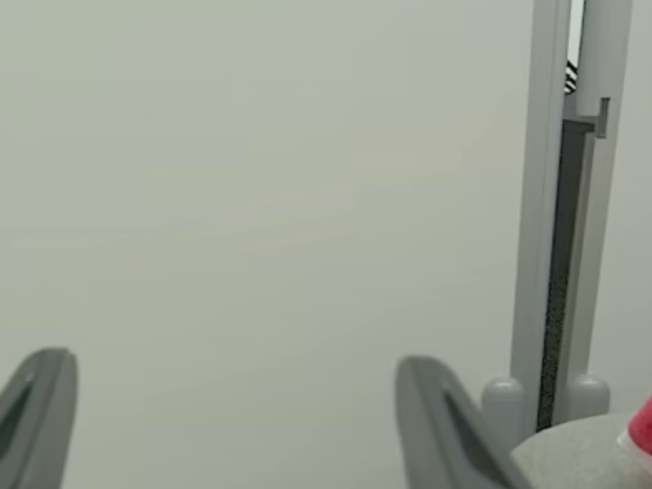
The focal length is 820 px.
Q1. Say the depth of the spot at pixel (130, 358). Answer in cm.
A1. 77.0 centimetres.

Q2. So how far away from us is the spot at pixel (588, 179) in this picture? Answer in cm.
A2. 74.3 centimetres.

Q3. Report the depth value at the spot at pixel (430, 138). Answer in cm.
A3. 72.6 centimetres.

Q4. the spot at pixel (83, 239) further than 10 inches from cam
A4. Yep.

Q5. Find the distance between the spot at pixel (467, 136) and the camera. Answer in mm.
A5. 728 millimetres.

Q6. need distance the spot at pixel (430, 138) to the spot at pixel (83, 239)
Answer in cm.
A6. 32.2 centimetres.

